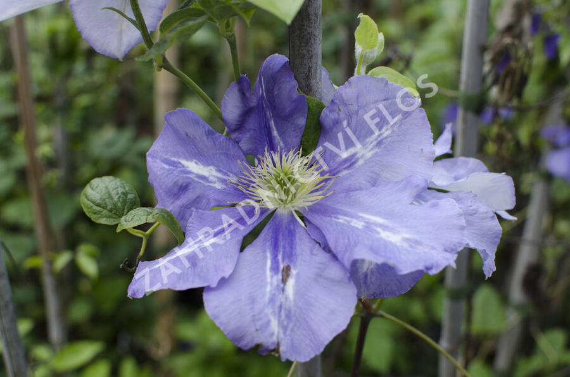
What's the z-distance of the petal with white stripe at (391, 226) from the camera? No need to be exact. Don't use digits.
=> Twenty-six centimetres.
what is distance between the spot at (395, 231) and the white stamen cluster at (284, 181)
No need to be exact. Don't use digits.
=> Six centimetres.
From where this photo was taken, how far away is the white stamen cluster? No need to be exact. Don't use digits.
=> Twenty-nine centimetres.
